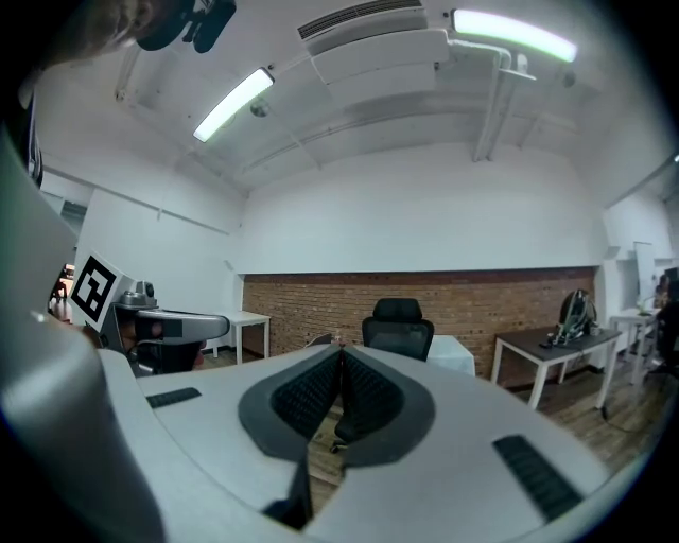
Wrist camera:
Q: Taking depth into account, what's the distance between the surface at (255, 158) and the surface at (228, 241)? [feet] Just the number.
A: 4.8
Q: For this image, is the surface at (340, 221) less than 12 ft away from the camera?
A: yes
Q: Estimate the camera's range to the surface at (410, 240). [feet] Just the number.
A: 5.1
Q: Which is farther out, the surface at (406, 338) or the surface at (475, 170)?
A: surface at (475, 170)
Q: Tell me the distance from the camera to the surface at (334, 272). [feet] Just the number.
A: 6.0
